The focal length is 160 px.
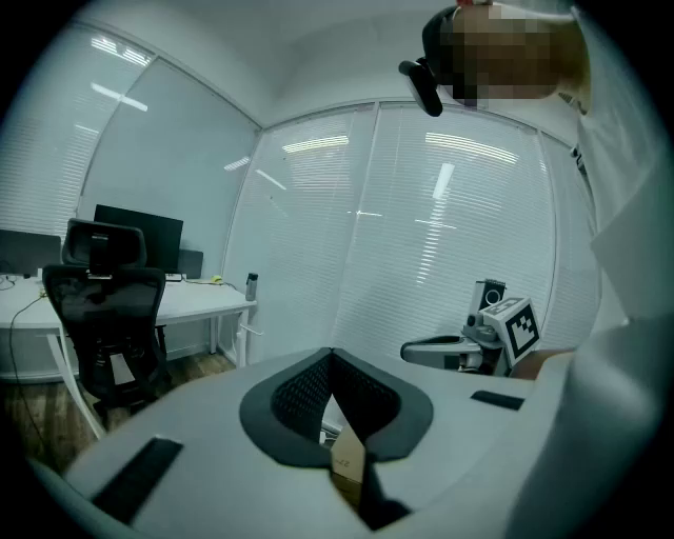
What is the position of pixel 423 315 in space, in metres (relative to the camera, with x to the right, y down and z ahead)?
(0.451, 0.229, 0.728)

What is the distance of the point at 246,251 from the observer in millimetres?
1245

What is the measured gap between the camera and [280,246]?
1094mm

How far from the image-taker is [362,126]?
88.0cm

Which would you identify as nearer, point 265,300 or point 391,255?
point 391,255

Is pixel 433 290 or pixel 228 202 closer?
pixel 433 290

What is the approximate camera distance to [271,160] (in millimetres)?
1196

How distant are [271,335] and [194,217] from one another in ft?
3.772

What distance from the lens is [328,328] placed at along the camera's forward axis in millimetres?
928

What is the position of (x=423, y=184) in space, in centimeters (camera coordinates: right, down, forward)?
(48.4, -46.5, 73.9)

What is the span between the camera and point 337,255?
92.3 cm

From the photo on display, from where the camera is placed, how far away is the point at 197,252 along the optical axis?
1078 millimetres

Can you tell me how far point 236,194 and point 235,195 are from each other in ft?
0.051

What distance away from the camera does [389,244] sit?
81.0 cm

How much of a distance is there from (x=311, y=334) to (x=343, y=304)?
0.304 meters

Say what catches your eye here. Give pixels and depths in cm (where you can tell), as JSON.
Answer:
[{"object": "bottle", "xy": [252, 284], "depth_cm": 105.9}, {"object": "black office chair", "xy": [105, 304]}, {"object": "white counter", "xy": [199, 300], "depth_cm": 81.1}, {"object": "monitor", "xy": [138, 224]}, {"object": "glass wall", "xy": [421, 241]}]

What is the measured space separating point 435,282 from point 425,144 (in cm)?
81.0

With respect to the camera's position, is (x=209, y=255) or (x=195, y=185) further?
(x=209, y=255)
